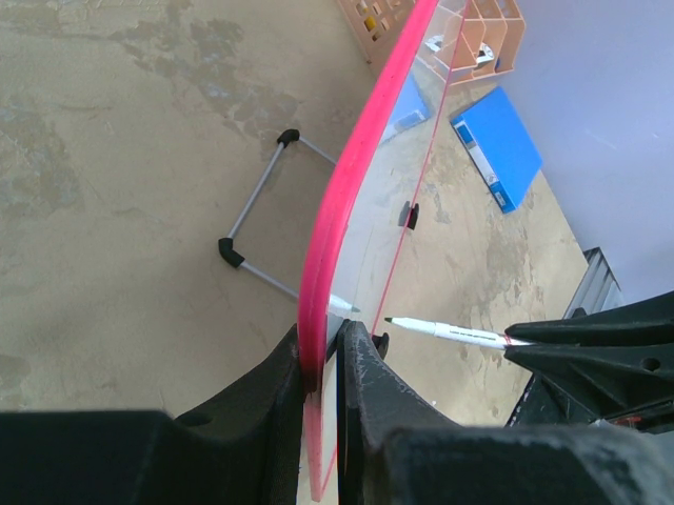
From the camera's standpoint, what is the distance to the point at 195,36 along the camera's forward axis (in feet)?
1.33

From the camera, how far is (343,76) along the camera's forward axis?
1.713 ft

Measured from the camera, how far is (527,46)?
0.78 m

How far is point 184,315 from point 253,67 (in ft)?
0.82

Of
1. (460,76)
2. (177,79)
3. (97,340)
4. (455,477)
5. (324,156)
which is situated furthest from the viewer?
(460,76)

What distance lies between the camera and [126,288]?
1.003 ft

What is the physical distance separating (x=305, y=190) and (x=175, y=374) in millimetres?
204

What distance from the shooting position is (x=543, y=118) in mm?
809

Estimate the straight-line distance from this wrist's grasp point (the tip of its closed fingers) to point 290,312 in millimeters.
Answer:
236

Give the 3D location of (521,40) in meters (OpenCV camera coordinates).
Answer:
(0.324, -0.371, 0.778)

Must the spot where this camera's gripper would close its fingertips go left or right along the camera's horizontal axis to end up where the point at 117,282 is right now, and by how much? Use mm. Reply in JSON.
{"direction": "left", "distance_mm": 143}

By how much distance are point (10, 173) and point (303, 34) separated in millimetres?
331

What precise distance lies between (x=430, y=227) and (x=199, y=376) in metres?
0.33

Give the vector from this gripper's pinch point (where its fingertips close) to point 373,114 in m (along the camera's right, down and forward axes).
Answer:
(0.010, -0.058, -0.044)

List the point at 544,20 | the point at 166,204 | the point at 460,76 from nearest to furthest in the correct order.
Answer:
the point at 166,204 < the point at 460,76 < the point at 544,20

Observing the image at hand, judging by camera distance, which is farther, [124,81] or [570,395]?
[124,81]

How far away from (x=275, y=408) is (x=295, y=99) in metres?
0.42

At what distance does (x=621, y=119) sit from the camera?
0.73 m

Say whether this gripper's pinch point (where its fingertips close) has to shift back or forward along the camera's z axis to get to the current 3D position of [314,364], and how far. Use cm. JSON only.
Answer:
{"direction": "back", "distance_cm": 3.5}

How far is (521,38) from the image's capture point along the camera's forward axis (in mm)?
731

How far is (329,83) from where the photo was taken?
0.50 m

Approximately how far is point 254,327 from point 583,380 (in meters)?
0.24

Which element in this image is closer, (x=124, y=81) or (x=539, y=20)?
(x=124, y=81)

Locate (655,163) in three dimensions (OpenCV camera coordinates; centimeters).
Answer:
(53.1, -14.8, 72.7)

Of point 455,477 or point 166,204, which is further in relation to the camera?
point 166,204

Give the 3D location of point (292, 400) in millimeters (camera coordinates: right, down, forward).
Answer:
(-9, 31, 96)

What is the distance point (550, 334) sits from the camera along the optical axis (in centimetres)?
28.4
